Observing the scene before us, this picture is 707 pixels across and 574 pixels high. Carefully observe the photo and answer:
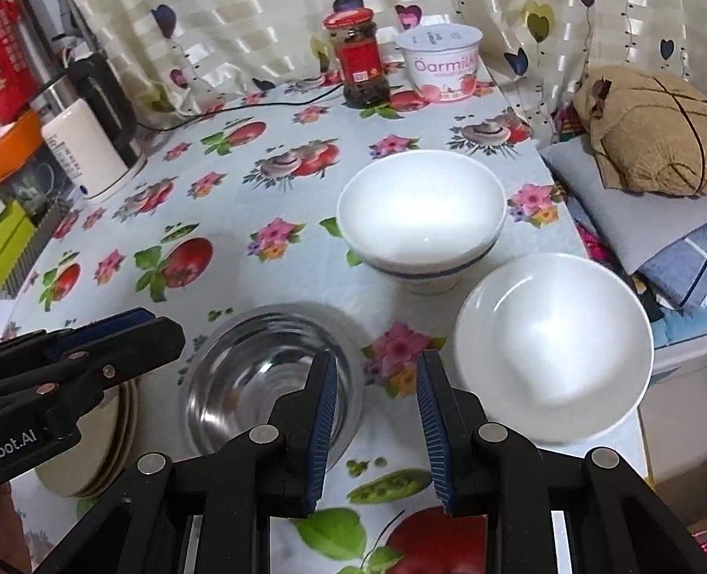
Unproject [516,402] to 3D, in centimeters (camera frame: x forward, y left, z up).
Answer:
(19.9, -9.5, -7.0)

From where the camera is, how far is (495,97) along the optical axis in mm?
416

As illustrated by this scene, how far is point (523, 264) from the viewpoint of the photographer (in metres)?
0.197

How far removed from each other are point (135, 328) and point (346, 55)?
41.9 cm

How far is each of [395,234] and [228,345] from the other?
0.467 ft

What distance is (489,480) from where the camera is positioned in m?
0.067

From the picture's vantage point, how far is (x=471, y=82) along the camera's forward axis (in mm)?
414

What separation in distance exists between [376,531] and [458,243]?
0.198 m

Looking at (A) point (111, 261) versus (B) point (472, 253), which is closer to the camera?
(B) point (472, 253)

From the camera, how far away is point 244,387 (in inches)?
9.92

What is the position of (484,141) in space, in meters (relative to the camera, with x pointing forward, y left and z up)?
(0.368, -0.141, 0.157)

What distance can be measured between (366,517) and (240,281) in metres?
0.224

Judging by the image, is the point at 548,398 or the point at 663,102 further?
the point at 663,102

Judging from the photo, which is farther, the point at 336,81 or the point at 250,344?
the point at 336,81

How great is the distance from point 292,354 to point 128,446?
6.28 inches

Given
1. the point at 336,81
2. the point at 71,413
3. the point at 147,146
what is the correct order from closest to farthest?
the point at 71,413 → the point at 336,81 → the point at 147,146

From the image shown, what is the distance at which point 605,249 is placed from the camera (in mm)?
507

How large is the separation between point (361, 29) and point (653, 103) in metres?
0.437

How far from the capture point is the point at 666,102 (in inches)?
14.36

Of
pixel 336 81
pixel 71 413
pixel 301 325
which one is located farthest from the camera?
pixel 336 81

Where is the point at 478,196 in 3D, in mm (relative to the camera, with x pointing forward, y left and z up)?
(242, -86, 62)

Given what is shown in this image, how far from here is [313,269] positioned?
31.5 centimetres

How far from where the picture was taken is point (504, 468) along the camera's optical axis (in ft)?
0.212
